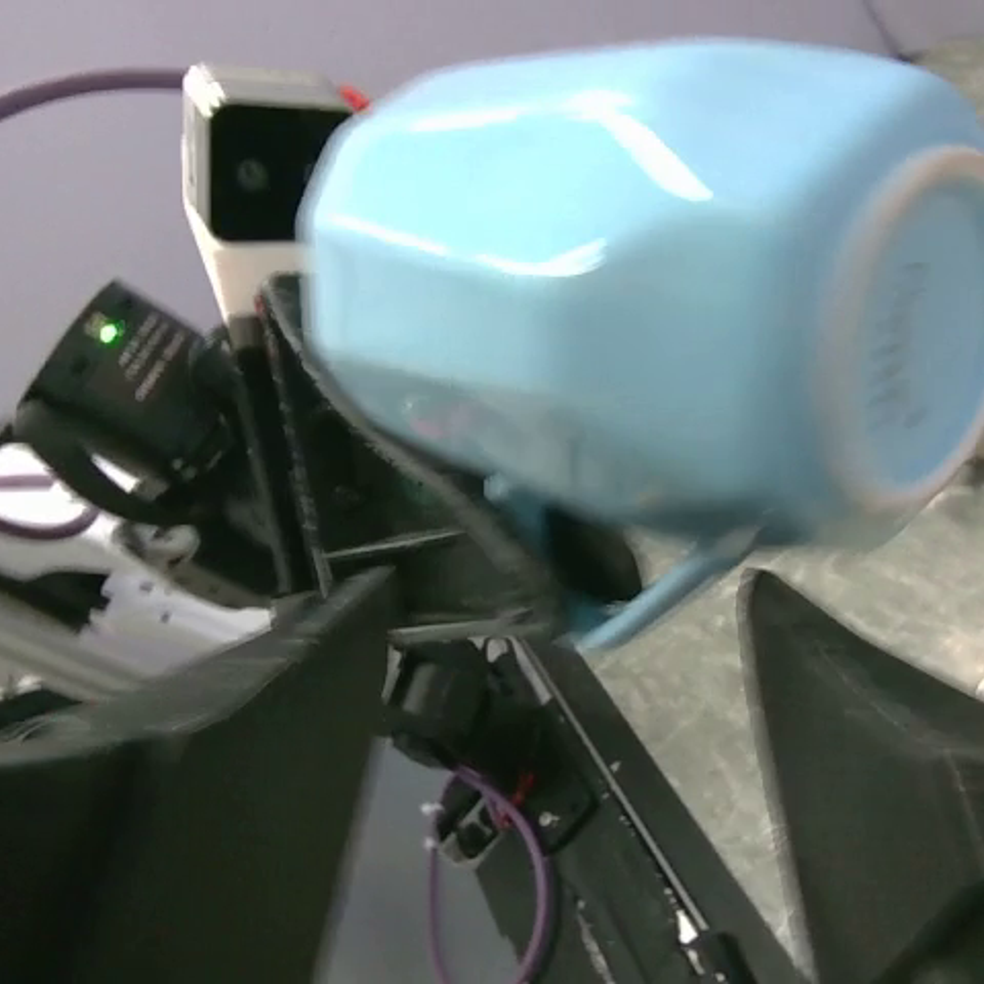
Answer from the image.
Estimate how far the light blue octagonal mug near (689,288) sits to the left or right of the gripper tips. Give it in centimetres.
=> Probably 1.6 cm to the right.
